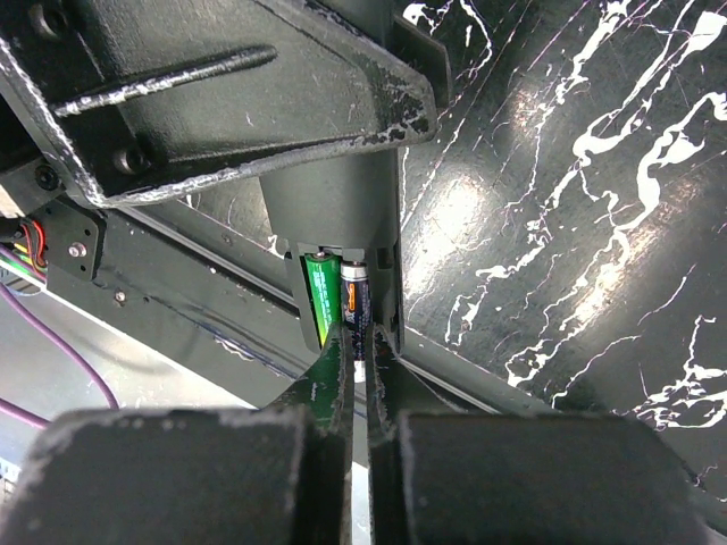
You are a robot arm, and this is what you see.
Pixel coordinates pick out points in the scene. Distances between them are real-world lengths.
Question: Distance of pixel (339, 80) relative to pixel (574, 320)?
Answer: roughly 28.7 cm

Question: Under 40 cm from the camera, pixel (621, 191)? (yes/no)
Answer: yes

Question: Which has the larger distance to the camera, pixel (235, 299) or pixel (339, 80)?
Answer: pixel (235, 299)

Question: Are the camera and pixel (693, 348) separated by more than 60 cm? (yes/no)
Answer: no

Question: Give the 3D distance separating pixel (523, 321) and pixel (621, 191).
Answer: roughly 11.2 cm

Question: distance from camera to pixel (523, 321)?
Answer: roughly 33.1 cm

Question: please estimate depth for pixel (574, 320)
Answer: roughly 32.0 cm

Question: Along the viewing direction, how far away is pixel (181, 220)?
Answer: roughly 37.4 cm

